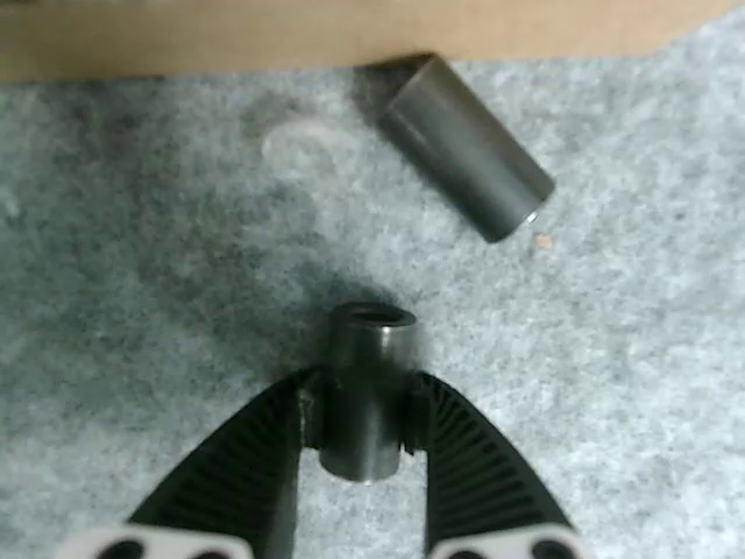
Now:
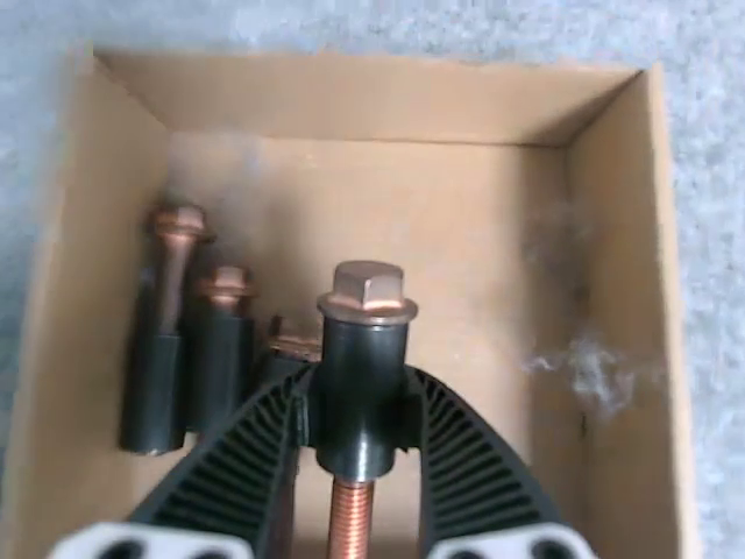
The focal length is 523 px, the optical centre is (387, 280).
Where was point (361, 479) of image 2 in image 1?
moved
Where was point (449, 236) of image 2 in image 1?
out of view
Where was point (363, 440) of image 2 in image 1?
moved
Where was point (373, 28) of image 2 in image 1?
out of view
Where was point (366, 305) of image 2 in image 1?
moved
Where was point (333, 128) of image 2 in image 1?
out of view
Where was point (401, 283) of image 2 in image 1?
moved
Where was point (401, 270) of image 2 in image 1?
moved
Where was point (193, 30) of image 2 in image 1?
out of view
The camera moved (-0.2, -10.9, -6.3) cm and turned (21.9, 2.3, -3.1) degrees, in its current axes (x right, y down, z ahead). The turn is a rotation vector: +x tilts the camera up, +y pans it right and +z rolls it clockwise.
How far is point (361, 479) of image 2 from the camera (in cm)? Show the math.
Same point in image 1: it moved, so can't triangulate
Estimated depth ≈ 11.4 cm
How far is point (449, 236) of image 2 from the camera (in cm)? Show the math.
Same point in image 1: out of view, so can't triangulate
Estimated depth ≈ 18.2 cm
